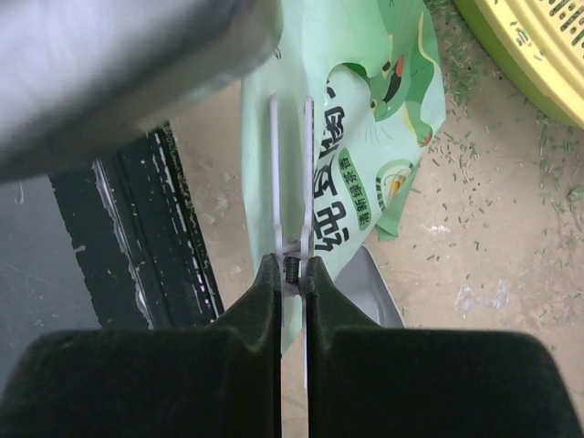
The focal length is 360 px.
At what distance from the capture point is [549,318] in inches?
14.95

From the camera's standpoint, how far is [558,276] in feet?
1.224

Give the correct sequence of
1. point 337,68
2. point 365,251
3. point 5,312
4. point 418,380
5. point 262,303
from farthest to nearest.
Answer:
1. point 5,312
2. point 365,251
3. point 337,68
4. point 262,303
5. point 418,380

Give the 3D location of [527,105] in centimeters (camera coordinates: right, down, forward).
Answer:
(22.5, -11.6, 34.6)

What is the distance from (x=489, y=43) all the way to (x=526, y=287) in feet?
0.807

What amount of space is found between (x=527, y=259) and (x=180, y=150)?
370 mm

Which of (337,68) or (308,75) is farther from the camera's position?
(337,68)

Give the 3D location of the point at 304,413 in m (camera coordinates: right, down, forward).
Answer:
(0.007, 0.206, 0.386)

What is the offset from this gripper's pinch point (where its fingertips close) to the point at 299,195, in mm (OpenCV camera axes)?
(2, -29, 16)

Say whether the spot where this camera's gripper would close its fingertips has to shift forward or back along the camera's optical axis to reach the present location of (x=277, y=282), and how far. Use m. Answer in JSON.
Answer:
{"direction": "back", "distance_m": 0.036}

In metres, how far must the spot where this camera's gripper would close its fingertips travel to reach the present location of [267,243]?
0.020

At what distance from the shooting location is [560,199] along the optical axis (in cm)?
36.1

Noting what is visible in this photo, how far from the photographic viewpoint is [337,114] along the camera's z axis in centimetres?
20.2

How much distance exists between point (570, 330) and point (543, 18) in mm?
317

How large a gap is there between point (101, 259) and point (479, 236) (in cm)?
37.9

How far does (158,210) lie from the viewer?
0.348 m

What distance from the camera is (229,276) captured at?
0.363m

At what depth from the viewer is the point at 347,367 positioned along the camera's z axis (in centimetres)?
3.6

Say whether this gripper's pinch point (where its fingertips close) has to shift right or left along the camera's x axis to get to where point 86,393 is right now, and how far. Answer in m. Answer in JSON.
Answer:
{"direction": "left", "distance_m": 0.017}

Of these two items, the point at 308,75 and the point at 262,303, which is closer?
the point at 262,303

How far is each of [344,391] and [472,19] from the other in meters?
0.368

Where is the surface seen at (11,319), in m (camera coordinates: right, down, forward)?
(-0.287, 0.096, 0.354)

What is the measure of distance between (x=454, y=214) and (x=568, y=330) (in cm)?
18.4

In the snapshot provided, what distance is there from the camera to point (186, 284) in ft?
1.179

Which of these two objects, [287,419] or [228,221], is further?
[287,419]

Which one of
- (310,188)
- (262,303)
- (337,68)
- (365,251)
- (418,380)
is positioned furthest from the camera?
(365,251)

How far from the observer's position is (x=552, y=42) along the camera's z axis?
25.3 centimetres
